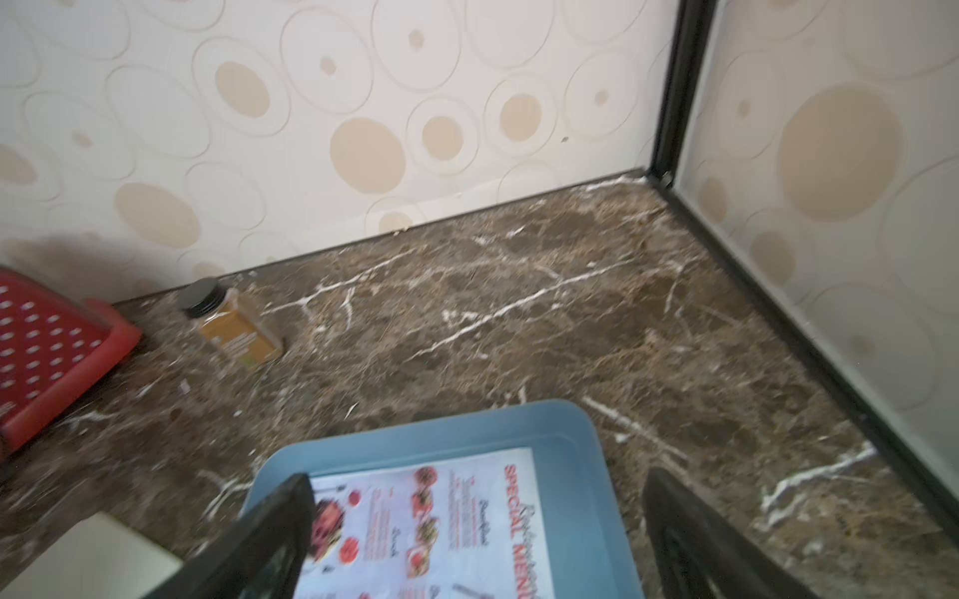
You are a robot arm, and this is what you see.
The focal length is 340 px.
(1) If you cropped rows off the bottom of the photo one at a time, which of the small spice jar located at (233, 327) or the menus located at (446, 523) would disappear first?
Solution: the menus
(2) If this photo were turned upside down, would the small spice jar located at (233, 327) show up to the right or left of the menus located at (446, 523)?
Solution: right
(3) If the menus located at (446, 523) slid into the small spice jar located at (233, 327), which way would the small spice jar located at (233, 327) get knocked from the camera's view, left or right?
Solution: left
